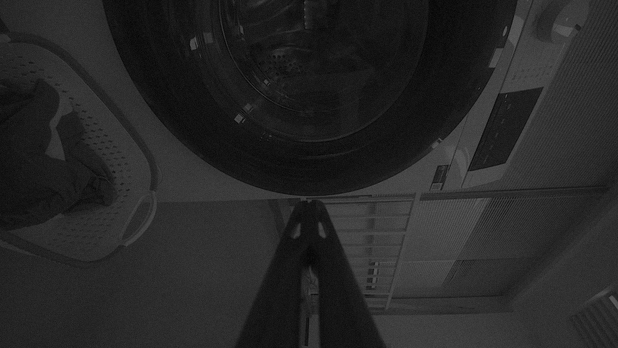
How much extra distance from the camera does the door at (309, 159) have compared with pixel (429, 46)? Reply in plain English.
Approximately 0.114 m.
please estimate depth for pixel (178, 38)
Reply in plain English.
I'd say 0.297 m.
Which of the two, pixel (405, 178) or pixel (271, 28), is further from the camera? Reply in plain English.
Pixel (405, 178).
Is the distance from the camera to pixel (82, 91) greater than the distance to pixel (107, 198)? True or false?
false
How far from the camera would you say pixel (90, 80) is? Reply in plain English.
0.326 m or so.
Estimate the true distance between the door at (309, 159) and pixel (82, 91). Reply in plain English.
About 0.348 m, straight-line.
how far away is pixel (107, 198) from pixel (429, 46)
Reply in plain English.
Best guess: 0.546 m.
